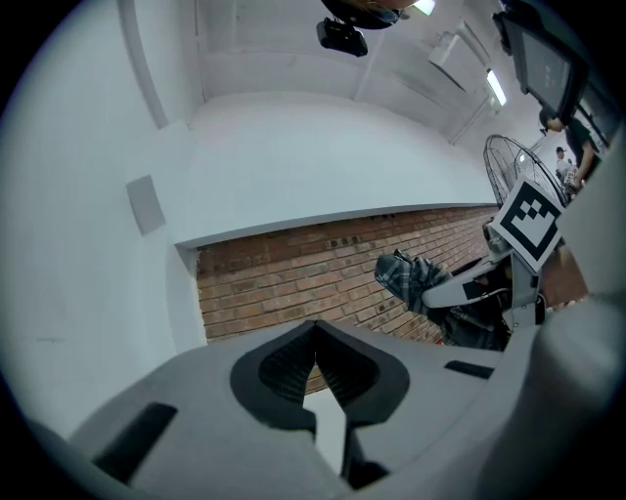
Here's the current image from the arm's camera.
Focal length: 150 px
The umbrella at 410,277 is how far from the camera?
approx. 18 centimeters
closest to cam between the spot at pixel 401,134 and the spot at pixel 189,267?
the spot at pixel 189,267
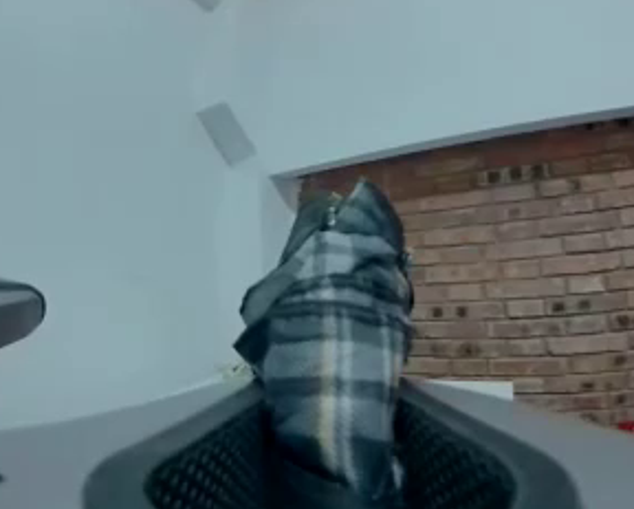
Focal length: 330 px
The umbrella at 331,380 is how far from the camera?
approx. 9 centimeters
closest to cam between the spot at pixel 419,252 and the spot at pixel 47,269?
the spot at pixel 47,269
